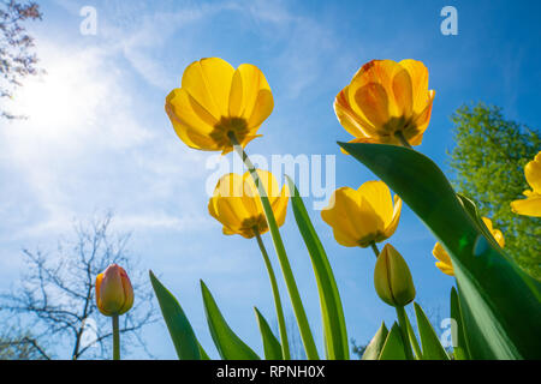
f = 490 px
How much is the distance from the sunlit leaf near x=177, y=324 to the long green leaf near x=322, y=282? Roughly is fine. Around 4 inches, point to point.
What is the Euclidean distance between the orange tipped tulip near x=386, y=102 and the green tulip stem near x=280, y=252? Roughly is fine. ~6 inches
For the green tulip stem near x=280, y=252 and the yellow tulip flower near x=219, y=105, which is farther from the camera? That would be the yellow tulip flower.
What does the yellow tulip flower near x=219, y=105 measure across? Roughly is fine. I'd say 3 inches.
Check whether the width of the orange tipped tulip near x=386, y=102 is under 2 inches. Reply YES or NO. NO
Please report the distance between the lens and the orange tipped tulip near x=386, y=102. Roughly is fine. 15 inches, roughly.
